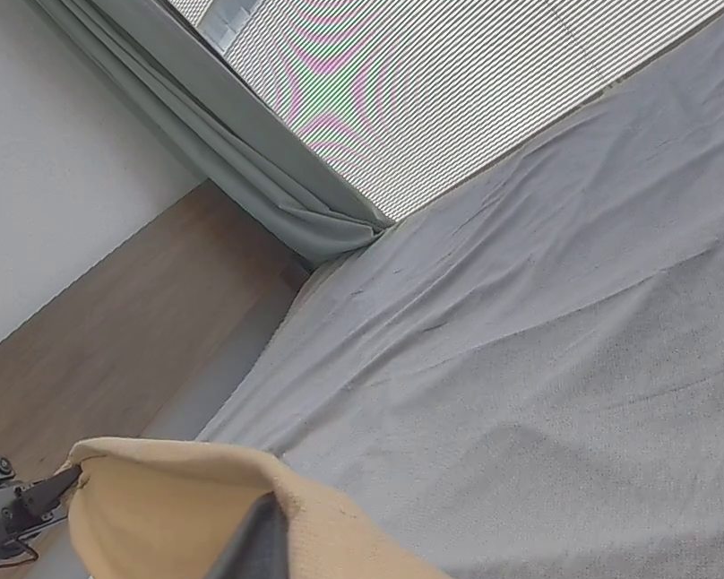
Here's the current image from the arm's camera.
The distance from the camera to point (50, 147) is 43.2 inches.
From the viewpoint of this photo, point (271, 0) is 45.4 inches away.
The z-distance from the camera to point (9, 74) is 41.7 inches.
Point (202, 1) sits 47.9 inches from the camera.
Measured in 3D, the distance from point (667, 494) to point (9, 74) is 65.8 inches.
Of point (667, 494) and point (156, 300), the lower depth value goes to point (667, 494).
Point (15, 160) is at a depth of 39.9 inches.
